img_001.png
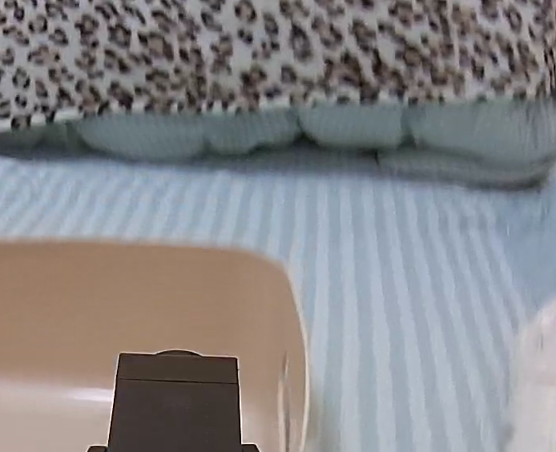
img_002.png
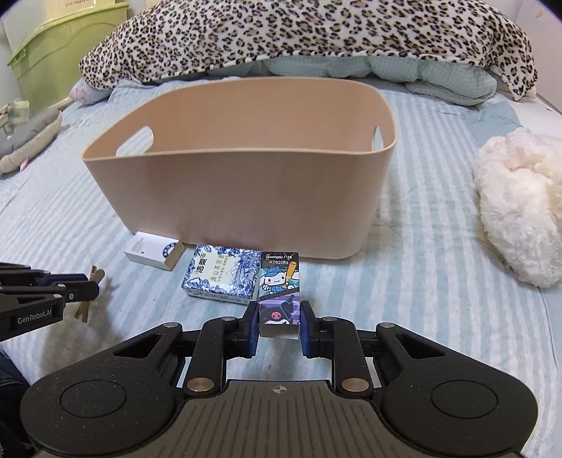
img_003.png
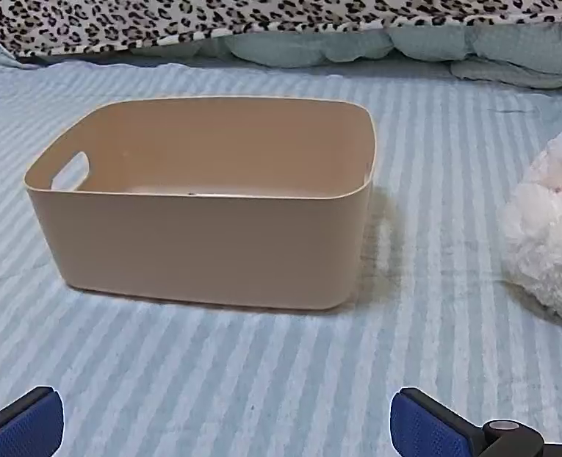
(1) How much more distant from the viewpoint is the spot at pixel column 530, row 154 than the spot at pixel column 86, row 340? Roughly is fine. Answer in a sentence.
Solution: The camera's distance to the spot at pixel column 530, row 154 is greater than its distance to the spot at pixel column 86, row 340 by 262 millimetres.
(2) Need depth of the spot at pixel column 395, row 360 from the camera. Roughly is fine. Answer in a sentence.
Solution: The depth of the spot at pixel column 395, row 360 is 411 millimetres.
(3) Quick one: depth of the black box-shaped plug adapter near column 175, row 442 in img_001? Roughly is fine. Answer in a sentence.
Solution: The distance between the lens and the black box-shaped plug adapter near column 175, row 442 in img_001 is 115 millimetres.
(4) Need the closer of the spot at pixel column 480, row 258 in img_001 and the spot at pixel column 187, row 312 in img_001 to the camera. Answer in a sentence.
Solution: From the camera's viewpoint, the closer of the spot at pixel column 480, row 258 in img_001 and the spot at pixel column 187, row 312 in img_001 is the spot at pixel column 187, row 312 in img_001.
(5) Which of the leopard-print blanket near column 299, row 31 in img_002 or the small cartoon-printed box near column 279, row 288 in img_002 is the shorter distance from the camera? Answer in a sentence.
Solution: Between the leopard-print blanket near column 299, row 31 in img_002 and the small cartoon-printed box near column 279, row 288 in img_002, the one that comes first in depth is the small cartoon-printed box.
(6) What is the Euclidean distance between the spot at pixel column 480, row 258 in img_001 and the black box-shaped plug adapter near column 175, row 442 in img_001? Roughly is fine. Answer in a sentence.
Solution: Measured in 3D, the distance from the spot at pixel column 480, row 258 in img_001 to the black box-shaped plug adapter near column 175, row 442 in img_001 is 542 millimetres.
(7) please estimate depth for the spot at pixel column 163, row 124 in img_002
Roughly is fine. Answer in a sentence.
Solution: Along the camera's viewing axis, the spot at pixel column 163, row 124 in img_002 is 319 millimetres out.
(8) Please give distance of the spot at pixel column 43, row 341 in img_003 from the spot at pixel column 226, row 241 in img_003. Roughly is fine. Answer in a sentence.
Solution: Measured point to point, the spot at pixel column 43, row 341 in img_003 and the spot at pixel column 226, row 241 in img_003 are 182 millimetres apart.
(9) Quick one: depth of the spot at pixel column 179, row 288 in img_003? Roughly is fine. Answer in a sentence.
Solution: The spot at pixel column 179, row 288 in img_003 appears at a camera distance of 449 millimetres.
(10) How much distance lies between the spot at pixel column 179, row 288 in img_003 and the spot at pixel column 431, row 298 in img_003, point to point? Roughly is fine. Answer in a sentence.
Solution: A straight line from the spot at pixel column 179, row 288 in img_003 to the spot at pixel column 431, row 298 in img_003 would be 216 millimetres long.
